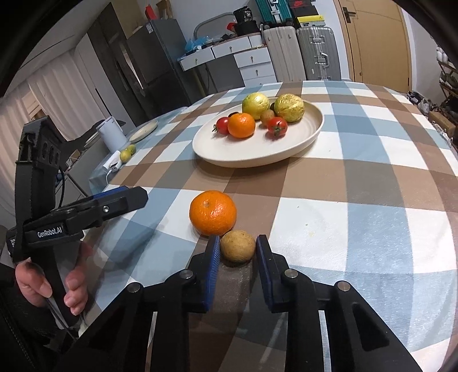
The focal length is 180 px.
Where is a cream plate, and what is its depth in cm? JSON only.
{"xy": [151, 126], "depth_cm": 76.7}
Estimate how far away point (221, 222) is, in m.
0.12
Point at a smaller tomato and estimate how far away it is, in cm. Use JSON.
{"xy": [277, 126], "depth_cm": 18.5}
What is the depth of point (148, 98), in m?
1.79
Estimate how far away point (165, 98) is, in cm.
170.2
